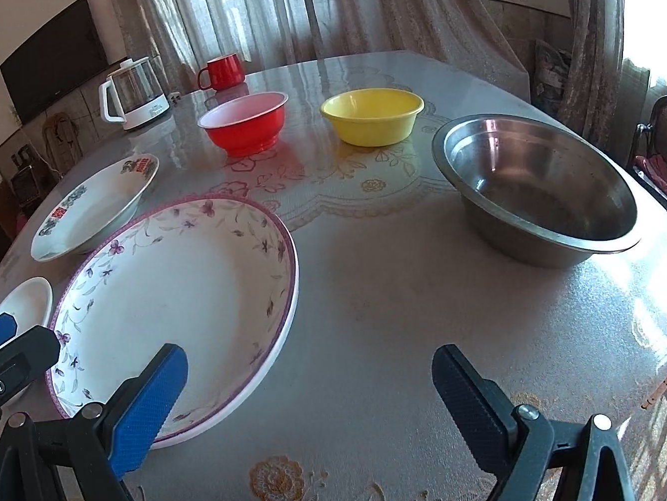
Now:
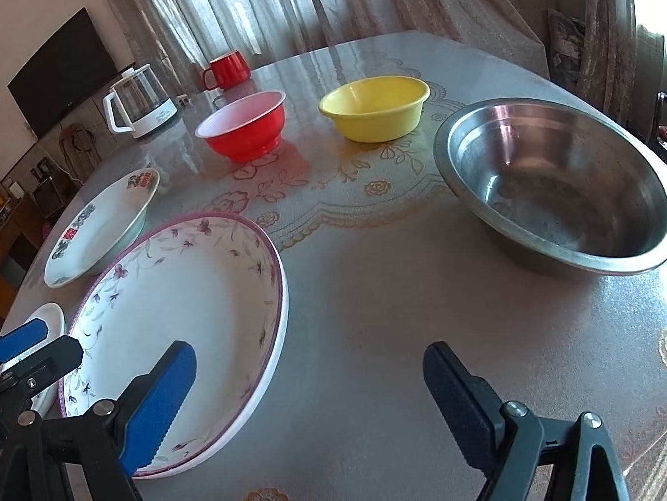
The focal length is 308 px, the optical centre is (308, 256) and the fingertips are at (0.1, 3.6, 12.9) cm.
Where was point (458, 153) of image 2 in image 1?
[452, 155]
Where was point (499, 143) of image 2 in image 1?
[486, 153]
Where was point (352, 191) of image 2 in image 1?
[350, 187]
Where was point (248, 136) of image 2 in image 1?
[250, 130]
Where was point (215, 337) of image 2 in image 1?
[217, 311]
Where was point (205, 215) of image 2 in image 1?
[209, 197]
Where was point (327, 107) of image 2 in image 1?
[328, 110]
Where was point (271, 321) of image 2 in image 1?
[280, 292]
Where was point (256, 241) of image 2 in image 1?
[263, 221]
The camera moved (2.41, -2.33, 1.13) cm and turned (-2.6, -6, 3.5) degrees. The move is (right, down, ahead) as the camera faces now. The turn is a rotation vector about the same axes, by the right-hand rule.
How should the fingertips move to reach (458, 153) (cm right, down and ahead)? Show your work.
Same point in image 1: (452, 155)
Lens distortion: significant, but it mostly cancels in the depth
Without the rotation = (452, 155) rotated by (2.6, 6, -3.5) degrees = (489, 123)
Shift in x = 489 - 458 = 31 px
Pixels from centre = 489 - 308 = 181 px
Depth = (focal length * move right - pixels from centre * move ahead) / shift = (308 * 2.41 - 181 * 1.13) / 31 = (742.28 - 204.53) / 31 = 537.75 / 31 = 17.3 cm
Right of the camera: about 9.6 cm
Down from the camera: about -6.6 cm
Offset = (right, down, depth) - fingertips = (9.6, -6.6, 17.3) - (0.1, 3.6, 12.9) = (9.5, -10.2, 4.4) cm
Between the fingers? no
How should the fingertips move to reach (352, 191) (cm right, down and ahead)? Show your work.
Same point in image 1: (350, 187)
Lens distortion: small
Without the rotation = (350, 187) rotated by (2.6, 6, -3.5) degrees = (379, 167)
Shift in x = 379 - 352 = 27 px
Pixels from centre = 379 - 308 = 71 px
Depth = (focal length * move right - pixels from centre * move ahead) / shift = (308 * 2.41 - 71 * 1.13) / 27 = (742.28 - 80.23) / 27 = 662.05 / 27 = 24.5 cm
Right of the camera = (x - centre x) * depth / focal length = (352 - 308) * 24.5 / 308 = 3.5 cm
Down from the camera = (y - centre y) * depth / focal length = (191 - 256) * 24.5 / 308 = -5.2 cm
Offset = (right, down, depth) - fingertips = (3.5, -5.2, 24.5) - (0.1, 3.6, 12.9) = (3.4, -8.8, 11.6) cm
Between the fingers? no
